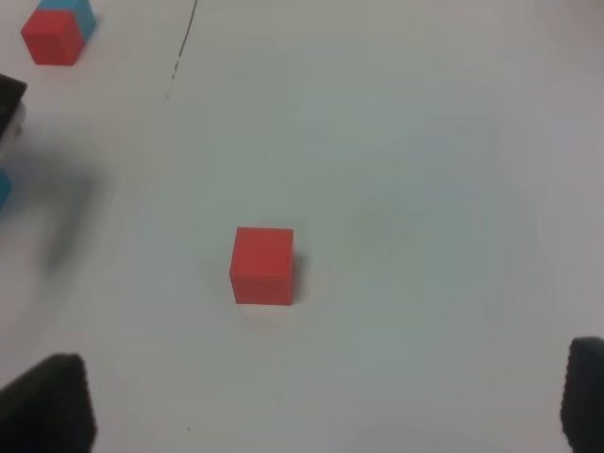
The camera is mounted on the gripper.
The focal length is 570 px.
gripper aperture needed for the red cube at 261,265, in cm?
4.3 cm
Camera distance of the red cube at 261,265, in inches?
15.1 in
